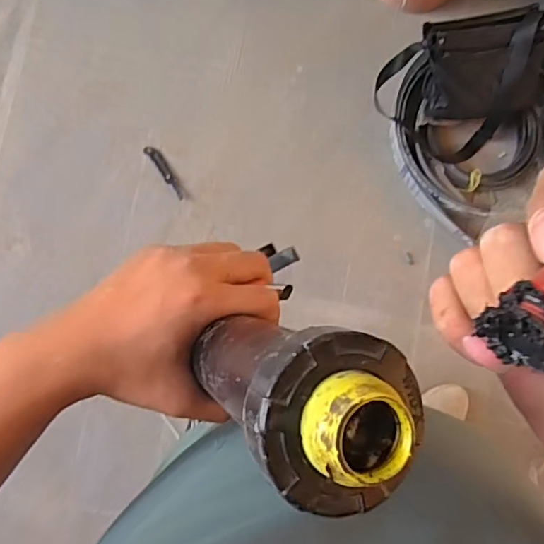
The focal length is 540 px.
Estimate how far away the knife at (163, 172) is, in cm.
147.6
